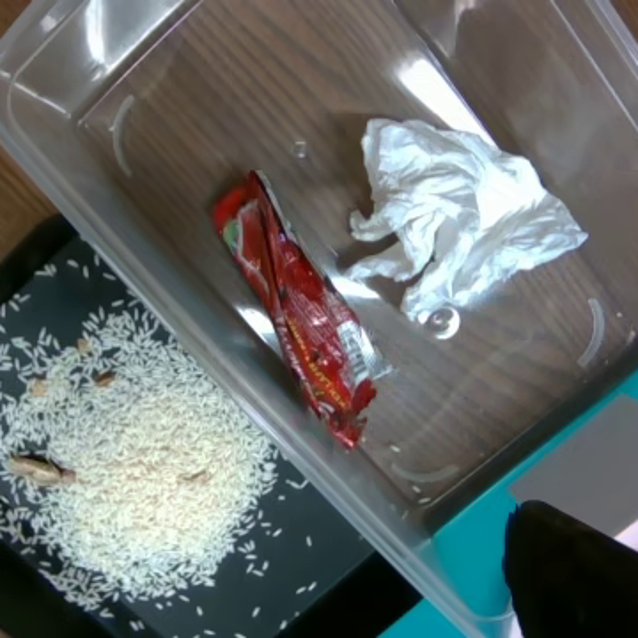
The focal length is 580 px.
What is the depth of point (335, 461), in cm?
25.3
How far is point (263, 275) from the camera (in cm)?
27.5
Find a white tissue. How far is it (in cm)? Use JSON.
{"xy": [477, 222], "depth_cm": 24.6}
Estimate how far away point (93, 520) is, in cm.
32.1
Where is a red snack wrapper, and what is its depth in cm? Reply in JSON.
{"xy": [332, 357], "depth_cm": 28.3}
